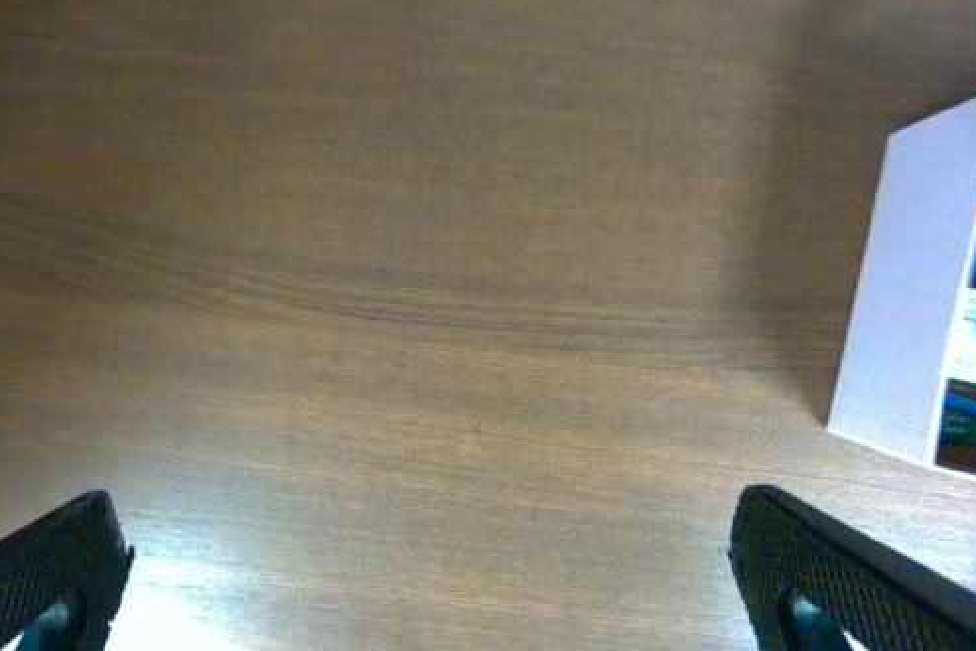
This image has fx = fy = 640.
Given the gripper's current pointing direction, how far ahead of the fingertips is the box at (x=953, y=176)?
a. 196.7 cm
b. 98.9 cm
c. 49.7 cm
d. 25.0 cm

d. 25.0 cm

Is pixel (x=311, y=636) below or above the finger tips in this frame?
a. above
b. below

b. below

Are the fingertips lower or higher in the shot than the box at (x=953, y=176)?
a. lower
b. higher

a. lower

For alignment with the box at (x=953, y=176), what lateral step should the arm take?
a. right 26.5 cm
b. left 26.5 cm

a. right 26.5 cm

